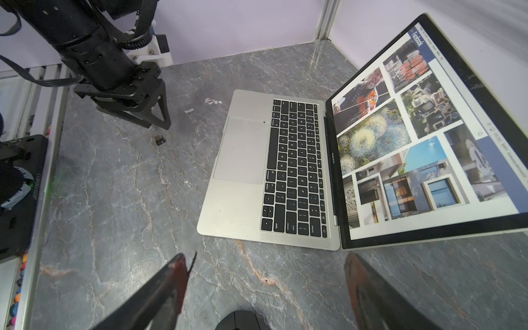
Estimate the left/right move needed to align the gripper with the laptop at (393, 163). Use mm. Answer in a sentence. Answer: Laterally, the laptop at (393, 163) lies away from the gripper tips by 170 millimeters right.
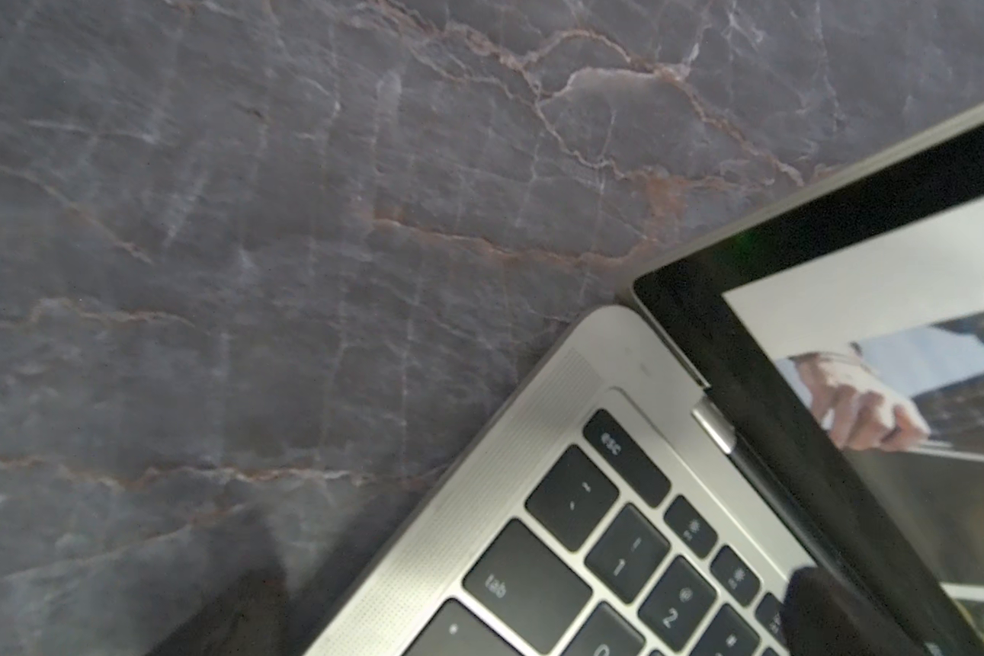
Estimate the left/right move needed to align the gripper with the laptop at (978, 312). Use mm. Answer in a sentence. Answer: Laterally, the laptop at (978, 312) lies away from the gripper tips by 64 millimeters right.
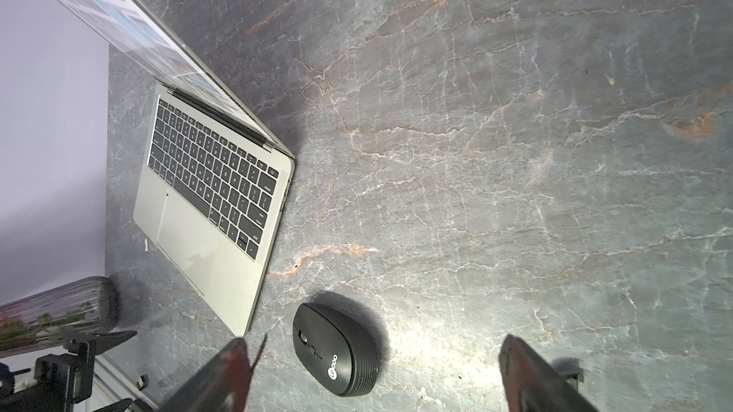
Estimate the left/right move needed to align the gripper with the black mouse at (335, 347). Use mm. Answer in a sentence. Answer: Laterally, the black mouse at (335, 347) lies away from the gripper tips by 34 millimeters left.
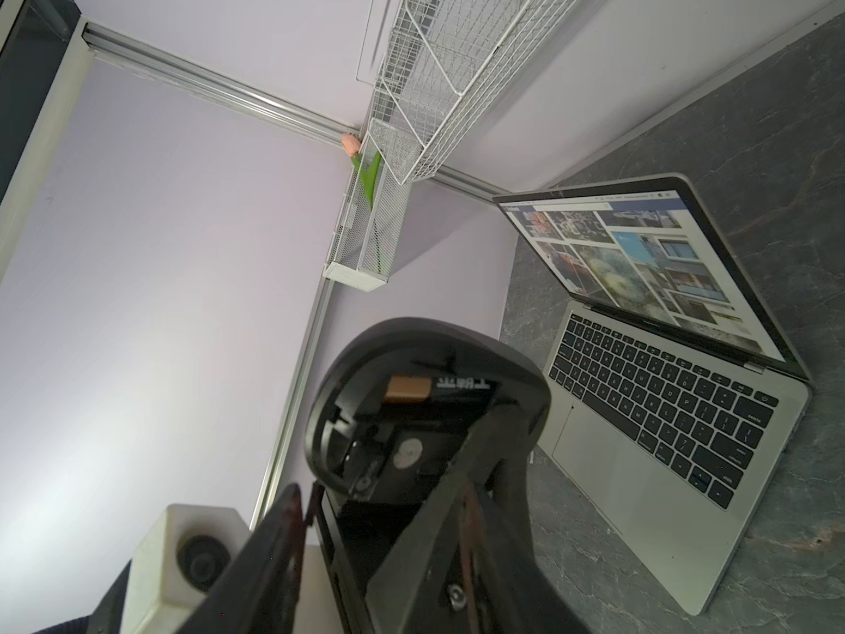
Estimate the left/right move needed to align the gripper with the laptop at (676, 371). Use mm. Answer in a sentence. Answer: Laterally, the laptop at (676, 371) lies away from the gripper tips by 316 millimeters right.
